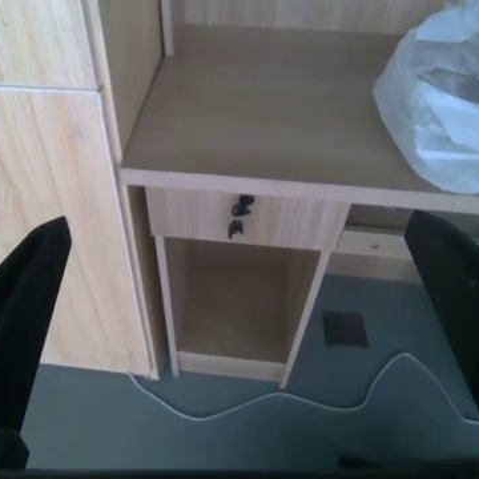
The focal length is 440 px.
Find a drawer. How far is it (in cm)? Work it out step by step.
Location: (289, 221)
Endpoints: (149, 212), (339, 226)
Span in pixels = √((339 - 149)² + (226 - 212)²) = 191 px
True span ≈ 28.0 cm
Distance from the camera = focal length · true span / span in pixels = 440 · 28.0 / 191 = 64.5 cm
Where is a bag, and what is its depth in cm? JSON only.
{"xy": [475, 153], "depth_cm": 50.4}
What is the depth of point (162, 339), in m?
1.019
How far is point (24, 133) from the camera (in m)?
0.553
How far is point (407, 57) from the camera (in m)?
0.581
